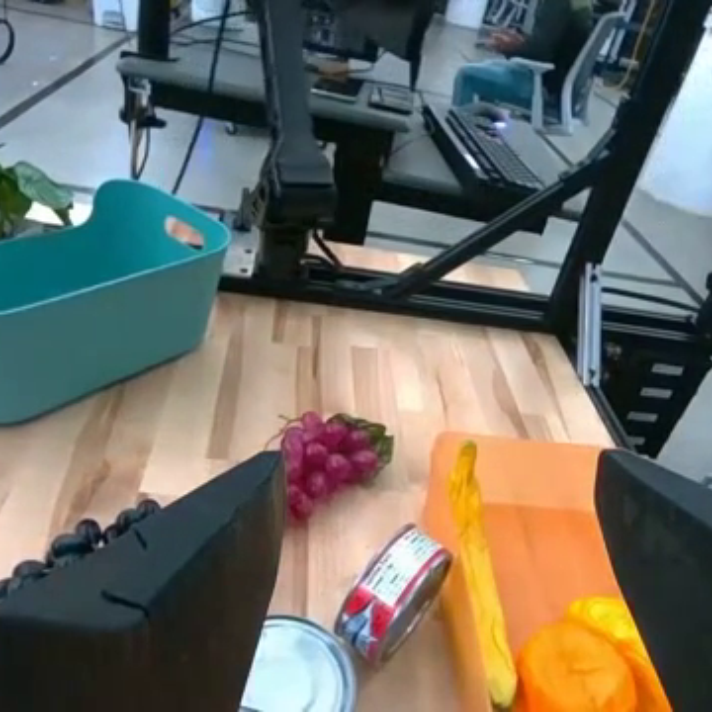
From the fingertips, how far forward (along the gripper axis) is the silver can at 299,681? Give it in centimeters. Reply in plain English.
Answer: Around 18.1 cm to go.
How far apart sideways are the gripper tips and the silver can at 299,681, and in what direction? Give it in centimeters. Reply in plain English.
Answer: Best guess: 6.0 cm left.
